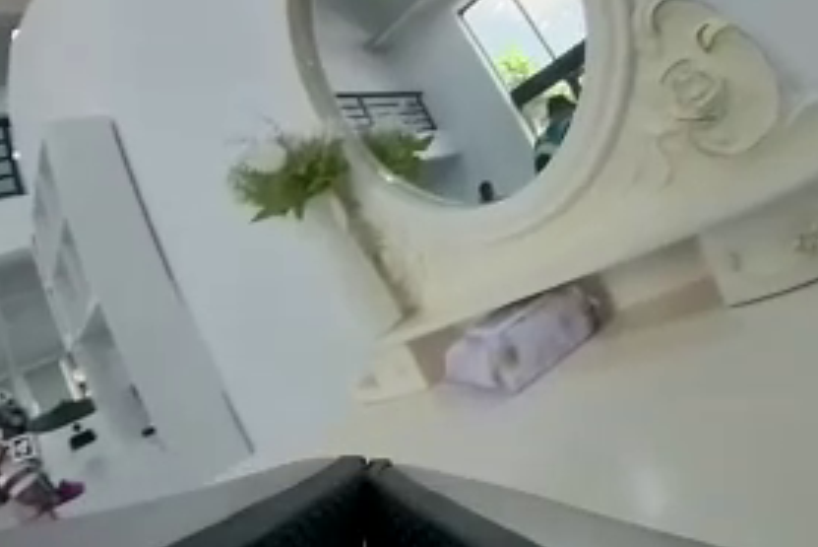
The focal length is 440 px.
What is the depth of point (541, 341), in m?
0.431
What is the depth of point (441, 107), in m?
0.622
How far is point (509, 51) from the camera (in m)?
0.531
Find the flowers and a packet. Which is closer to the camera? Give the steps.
Flowers: pixel (296, 178), depth ≈ 63.3 cm
Packet: pixel (524, 344), depth ≈ 42.7 cm
Comparison: 42.7 < 63.3
Closer to the camera: packet
